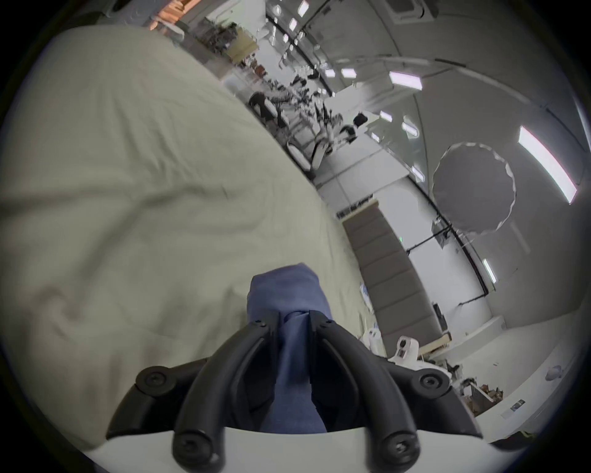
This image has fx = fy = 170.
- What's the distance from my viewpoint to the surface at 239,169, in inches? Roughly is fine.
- ~15 inches
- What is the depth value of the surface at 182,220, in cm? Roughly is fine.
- ~19 centimeters
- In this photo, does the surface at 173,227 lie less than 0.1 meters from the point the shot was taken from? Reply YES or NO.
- NO
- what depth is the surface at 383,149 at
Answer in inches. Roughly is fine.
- ~123 inches
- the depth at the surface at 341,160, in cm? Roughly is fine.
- ~378 centimeters
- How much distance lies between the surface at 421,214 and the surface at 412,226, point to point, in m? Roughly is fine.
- ~0.76 meters
